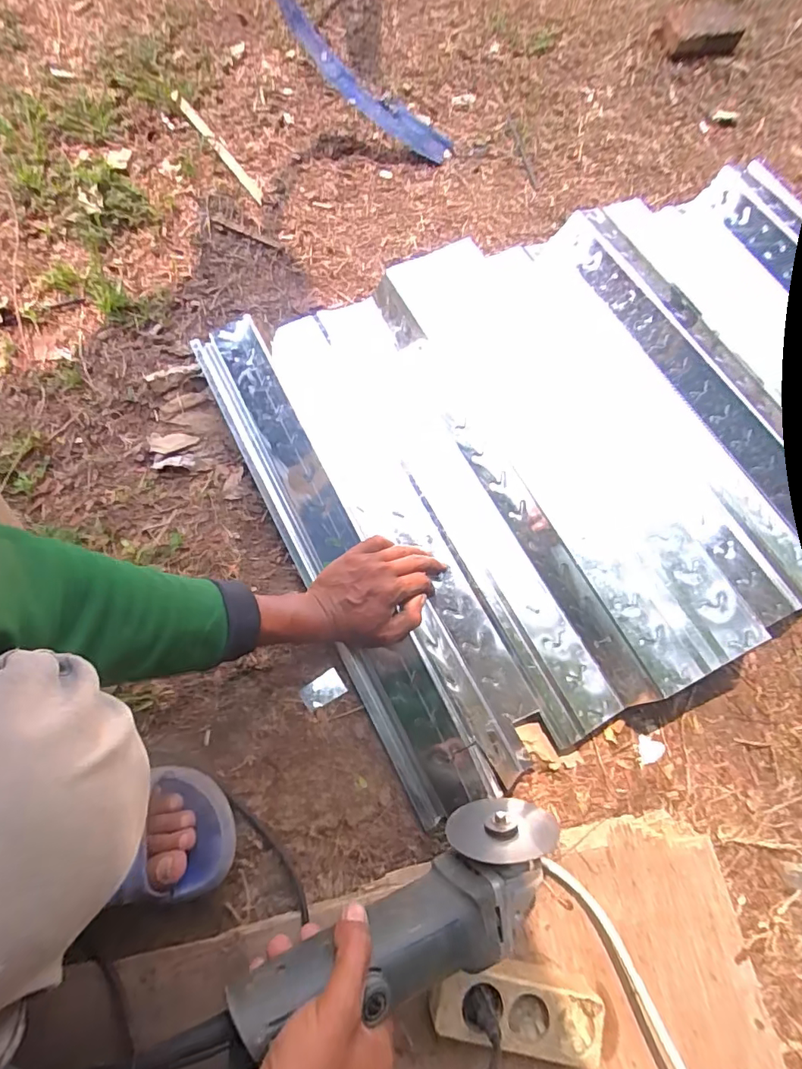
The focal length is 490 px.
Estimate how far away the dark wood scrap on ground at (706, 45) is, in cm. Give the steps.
Edge pixels: (668, 52), (739, 42)
True span ≈ 14.7 cm
Apparent span = √((739 − 668)² + (52 − 42)²) = 72 px
Depth = focal length × true span ÷ apparent span = 490 × 14.7 ÷ 72 = 100.0 cm
